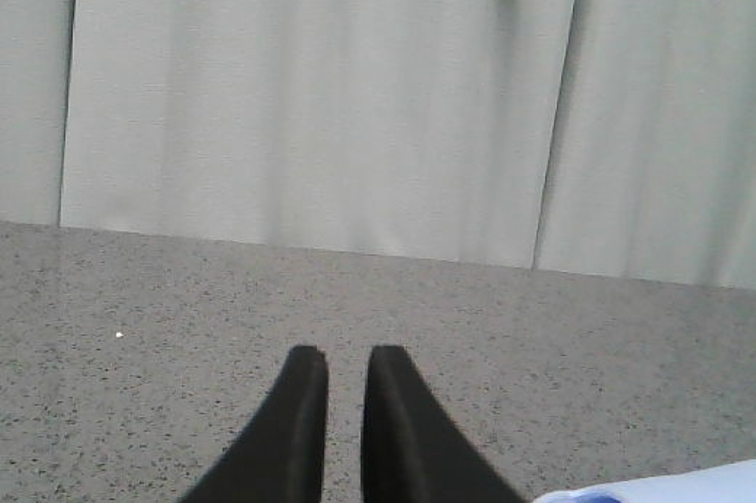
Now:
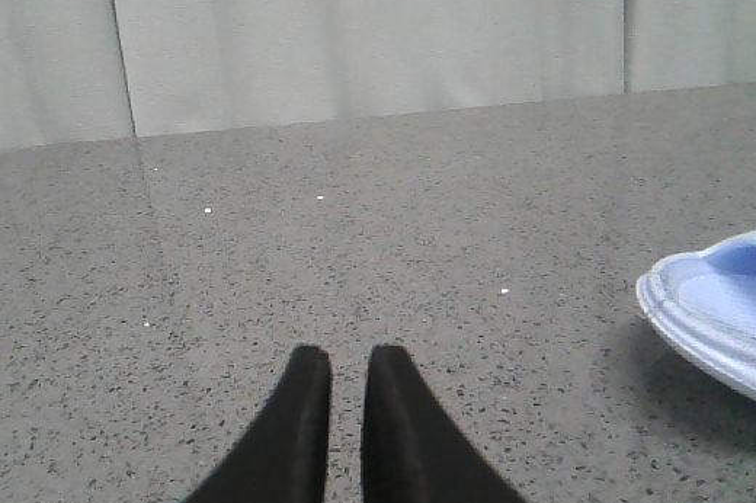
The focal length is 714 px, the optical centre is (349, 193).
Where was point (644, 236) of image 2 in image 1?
[527, 441]
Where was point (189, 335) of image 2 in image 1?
[75, 490]
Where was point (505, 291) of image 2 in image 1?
hidden
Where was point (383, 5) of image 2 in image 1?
[327, 145]
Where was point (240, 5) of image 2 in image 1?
[192, 121]
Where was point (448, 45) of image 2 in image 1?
[381, 194]
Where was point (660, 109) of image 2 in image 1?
[561, 294]
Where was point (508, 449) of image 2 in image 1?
out of view
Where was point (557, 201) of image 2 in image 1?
[455, 384]
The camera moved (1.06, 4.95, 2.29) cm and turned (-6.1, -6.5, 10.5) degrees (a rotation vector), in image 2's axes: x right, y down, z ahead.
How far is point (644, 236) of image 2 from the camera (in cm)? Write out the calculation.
Same point in image 1: (527, 441)
Lens distortion: small
Corrected for the turn = (527, 441) rotated by (6.1, 6.5, -10.5) degrees = (645, 323)
Parallax in y = 323 - 236 = 87 px
Pixels from centre = 323 - 193 = 130 px
Depth = (focal length * move down - pixels from centre * move ahead) / parallax = (714 * 4.95 - 130 * 2.29) / 87 = (3534.3 - 297.7) / 87 = 3236.6 / 87 = 37.2 cm
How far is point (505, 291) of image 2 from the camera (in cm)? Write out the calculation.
Same point in image 1: hidden, so can't triangulate
Depth by eye ≈ 33.4 cm
